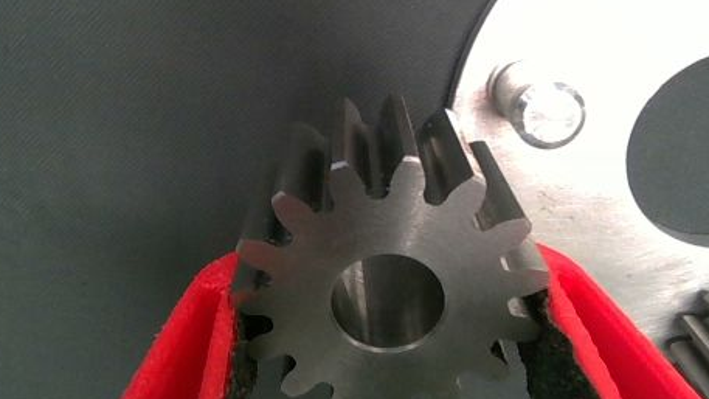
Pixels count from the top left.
From the lens, the bare carrier pin is about 13.0 cm away.
From the lens, the planetary gears is about 8.9 cm away.
At full length, the bare carrier pin measures close to 2.3 cm.
A grasp on the bare carrier pin requires a jaw opening of about 1.4 cm.
